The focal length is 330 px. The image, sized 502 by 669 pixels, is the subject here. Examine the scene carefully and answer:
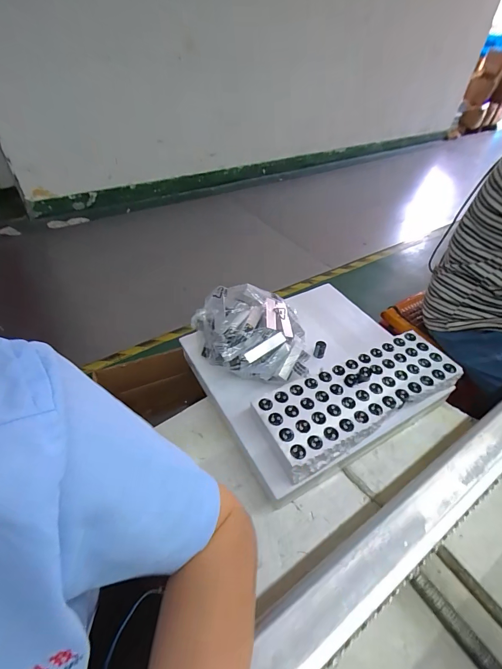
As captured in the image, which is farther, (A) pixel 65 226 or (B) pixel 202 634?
(A) pixel 65 226

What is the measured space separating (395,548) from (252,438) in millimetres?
300

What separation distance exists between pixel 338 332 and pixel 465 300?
34.2 centimetres

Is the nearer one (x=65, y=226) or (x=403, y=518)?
(x=403, y=518)

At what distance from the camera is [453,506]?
336 millimetres

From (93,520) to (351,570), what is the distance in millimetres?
226

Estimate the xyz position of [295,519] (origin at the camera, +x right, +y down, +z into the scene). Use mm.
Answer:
(72, 298, 537)

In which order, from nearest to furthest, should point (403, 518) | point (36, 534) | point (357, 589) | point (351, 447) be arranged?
point (36, 534) < point (357, 589) < point (403, 518) < point (351, 447)

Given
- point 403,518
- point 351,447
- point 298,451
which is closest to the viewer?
point 403,518

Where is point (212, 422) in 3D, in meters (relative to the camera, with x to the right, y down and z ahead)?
(-0.075, 0.175, 0.661)

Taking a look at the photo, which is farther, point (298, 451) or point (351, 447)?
point (351, 447)

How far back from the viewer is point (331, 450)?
516mm

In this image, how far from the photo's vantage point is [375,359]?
651mm

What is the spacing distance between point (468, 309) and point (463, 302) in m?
0.021

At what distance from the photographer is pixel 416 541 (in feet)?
1.011

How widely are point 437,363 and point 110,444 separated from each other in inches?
25.05

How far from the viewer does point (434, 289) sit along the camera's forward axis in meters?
0.888

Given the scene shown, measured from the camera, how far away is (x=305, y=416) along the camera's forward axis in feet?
1.809

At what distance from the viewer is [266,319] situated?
2.099ft

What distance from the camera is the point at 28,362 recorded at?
16.7 centimetres

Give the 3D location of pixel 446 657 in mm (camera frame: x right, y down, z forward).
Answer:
(199, 327, 339)

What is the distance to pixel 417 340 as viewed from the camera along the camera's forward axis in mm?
692

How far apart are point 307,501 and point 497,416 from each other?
0.312 metres
